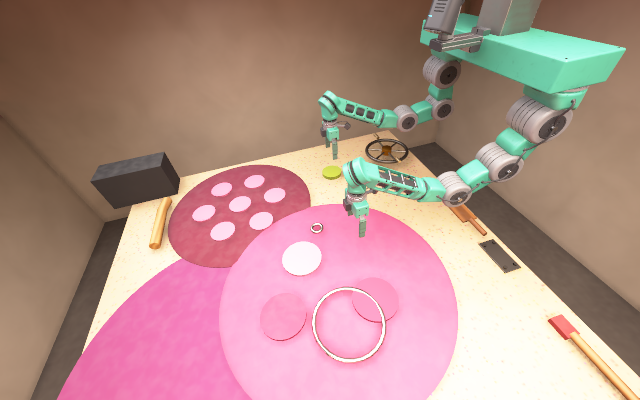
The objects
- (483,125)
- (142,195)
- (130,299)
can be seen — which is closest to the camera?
(130,299)

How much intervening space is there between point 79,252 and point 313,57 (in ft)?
8.38

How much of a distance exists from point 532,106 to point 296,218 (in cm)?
103.6

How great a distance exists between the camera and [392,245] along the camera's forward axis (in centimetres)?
121.7

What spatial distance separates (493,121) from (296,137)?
70.46 inches

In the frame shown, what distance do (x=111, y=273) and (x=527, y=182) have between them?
9.462 ft

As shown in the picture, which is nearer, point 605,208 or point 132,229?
point 132,229

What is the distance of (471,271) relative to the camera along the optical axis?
111.6 centimetres

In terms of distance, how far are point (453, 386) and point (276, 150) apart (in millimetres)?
2283

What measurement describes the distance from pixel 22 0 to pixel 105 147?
3.191 feet

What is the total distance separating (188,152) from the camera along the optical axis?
7.884 feet

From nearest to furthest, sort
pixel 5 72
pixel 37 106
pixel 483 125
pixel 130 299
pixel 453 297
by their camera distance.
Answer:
1. pixel 453 297
2. pixel 130 299
3. pixel 5 72
4. pixel 37 106
5. pixel 483 125

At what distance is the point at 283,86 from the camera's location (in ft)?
7.42

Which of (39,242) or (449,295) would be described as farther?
(39,242)

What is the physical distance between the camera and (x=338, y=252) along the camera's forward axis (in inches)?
47.77

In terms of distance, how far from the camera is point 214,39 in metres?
1.91

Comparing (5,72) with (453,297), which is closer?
(453,297)

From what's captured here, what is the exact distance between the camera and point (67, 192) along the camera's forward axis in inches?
88.76

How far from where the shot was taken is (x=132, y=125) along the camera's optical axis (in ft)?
6.97

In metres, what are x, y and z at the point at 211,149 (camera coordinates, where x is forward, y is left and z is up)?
(2.447, 1.009, 0.470)

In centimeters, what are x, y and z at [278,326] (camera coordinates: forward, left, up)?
(98.0, 15.5, -47.1)

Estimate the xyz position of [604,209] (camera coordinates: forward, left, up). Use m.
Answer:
(1.689, -1.826, -0.061)

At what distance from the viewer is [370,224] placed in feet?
4.33
